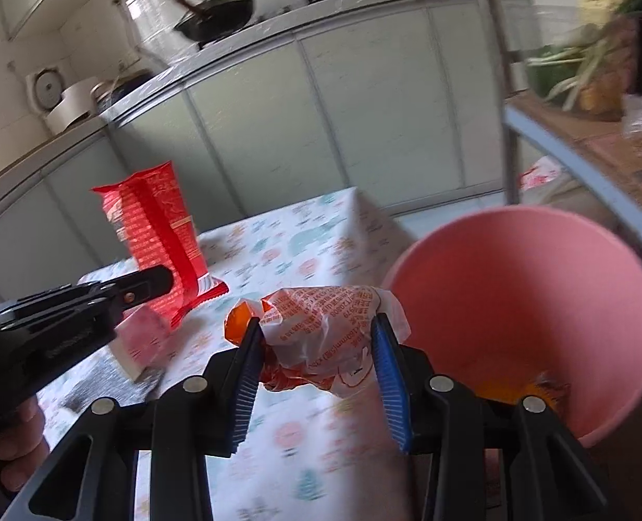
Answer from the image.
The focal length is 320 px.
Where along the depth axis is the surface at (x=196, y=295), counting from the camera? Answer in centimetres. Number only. 21.6
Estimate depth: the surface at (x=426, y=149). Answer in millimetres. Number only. 965
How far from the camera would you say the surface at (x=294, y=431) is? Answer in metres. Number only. 0.191
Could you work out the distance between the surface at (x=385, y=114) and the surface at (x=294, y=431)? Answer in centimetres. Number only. 92.8
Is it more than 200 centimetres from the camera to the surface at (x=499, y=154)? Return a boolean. false
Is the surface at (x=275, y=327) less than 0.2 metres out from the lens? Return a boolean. true
